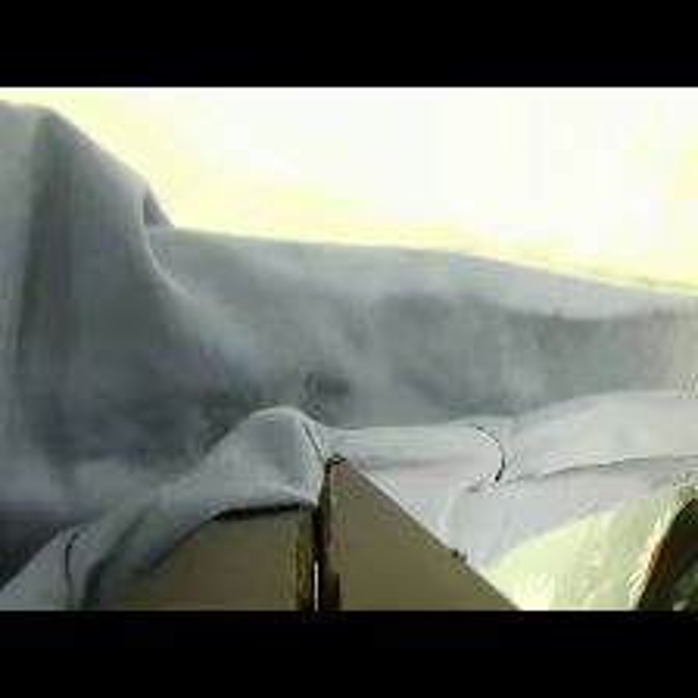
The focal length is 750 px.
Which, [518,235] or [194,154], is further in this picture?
[518,235]

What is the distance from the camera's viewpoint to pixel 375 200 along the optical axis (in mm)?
256

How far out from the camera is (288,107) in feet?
0.713

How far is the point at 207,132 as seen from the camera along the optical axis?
20.2cm

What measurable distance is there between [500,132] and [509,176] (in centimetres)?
2.1

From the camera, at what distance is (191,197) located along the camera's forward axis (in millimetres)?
205

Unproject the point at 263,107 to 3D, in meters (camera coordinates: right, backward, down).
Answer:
(-0.018, -0.212, -0.072)

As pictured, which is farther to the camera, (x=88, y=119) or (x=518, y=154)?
(x=518, y=154)

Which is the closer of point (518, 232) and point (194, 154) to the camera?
point (194, 154)

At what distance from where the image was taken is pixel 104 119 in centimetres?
18.1

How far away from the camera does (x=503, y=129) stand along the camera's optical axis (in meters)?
0.293

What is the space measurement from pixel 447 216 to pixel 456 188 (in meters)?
0.011

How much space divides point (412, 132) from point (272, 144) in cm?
6.3

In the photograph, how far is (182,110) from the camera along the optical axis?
0.639 feet

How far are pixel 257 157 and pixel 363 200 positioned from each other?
0.049m

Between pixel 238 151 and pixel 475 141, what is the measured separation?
0.368ft

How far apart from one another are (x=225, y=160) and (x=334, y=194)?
0.046 metres

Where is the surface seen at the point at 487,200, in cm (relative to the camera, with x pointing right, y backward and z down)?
(6.6, -30.2, -6.5)

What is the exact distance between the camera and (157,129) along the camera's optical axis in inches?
7.54

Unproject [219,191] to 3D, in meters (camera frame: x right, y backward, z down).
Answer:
(-0.030, -0.211, -0.048)

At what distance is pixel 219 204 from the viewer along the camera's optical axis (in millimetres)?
212
